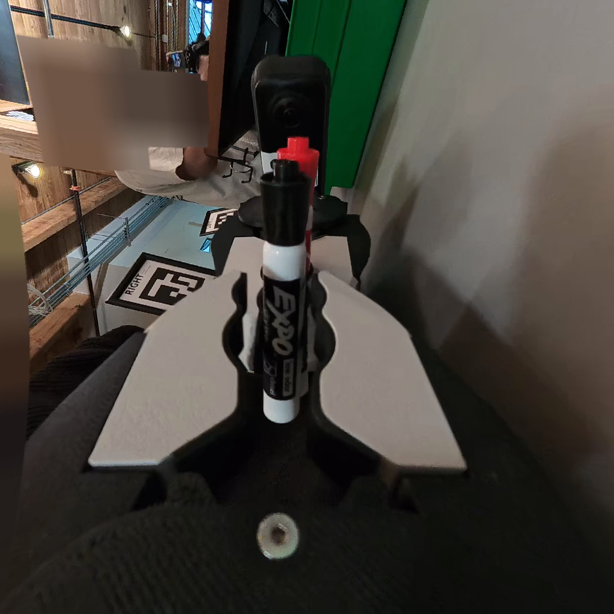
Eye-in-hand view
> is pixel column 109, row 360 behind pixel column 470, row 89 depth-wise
No
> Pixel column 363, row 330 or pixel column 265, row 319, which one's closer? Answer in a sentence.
Pixel column 363, row 330 is closer to the camera.
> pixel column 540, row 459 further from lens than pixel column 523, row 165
No
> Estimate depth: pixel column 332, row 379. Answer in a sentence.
It's about 3.3 inches away.
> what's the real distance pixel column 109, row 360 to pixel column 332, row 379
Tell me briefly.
Just about 2.2 inches.
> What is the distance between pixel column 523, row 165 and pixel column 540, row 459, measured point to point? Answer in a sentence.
It comes to 3.6 inches.
